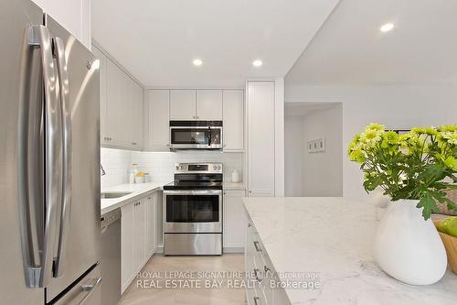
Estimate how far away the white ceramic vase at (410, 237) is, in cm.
65.9
